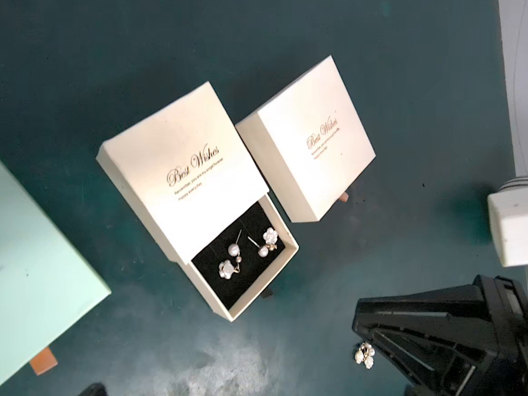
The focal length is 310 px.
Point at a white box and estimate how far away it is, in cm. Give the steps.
Pixel: (305, 136)
Endpoints: (282, 90), (343, 192)
Size in pixels = √((343 - 282)² + (192 - 90)²) = 119 px
True size ≈ 8.9 cm
Depth = focal length × true size / size in pixels = 310 × 8.9 / 119 = 23.2 cm
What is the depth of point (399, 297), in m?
0.222
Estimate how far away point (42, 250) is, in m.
0.148
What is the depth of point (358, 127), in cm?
26.3
